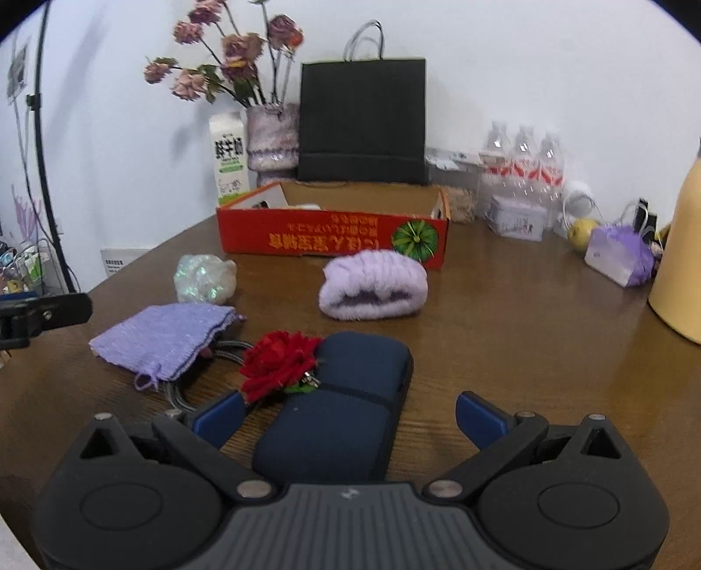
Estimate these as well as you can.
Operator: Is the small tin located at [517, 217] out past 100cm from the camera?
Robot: no
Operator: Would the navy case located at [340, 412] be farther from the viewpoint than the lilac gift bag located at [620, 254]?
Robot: no
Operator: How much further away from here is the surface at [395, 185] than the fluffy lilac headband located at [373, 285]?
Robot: around 28.7cm
